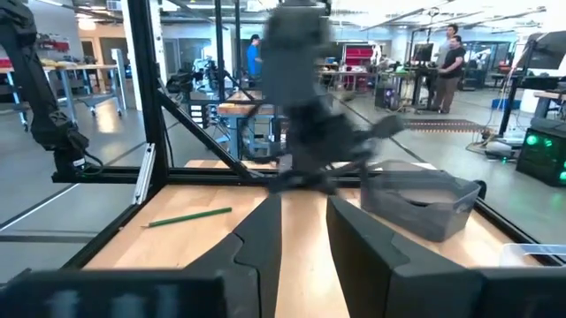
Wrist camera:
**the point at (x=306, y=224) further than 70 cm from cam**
No.

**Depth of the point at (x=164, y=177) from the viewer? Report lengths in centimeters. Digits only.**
71.1

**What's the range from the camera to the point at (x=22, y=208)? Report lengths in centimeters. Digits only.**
221.4

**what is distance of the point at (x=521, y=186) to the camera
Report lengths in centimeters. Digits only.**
265.9

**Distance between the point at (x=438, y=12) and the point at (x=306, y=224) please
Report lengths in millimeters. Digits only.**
5741

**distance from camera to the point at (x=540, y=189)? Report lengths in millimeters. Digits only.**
2599

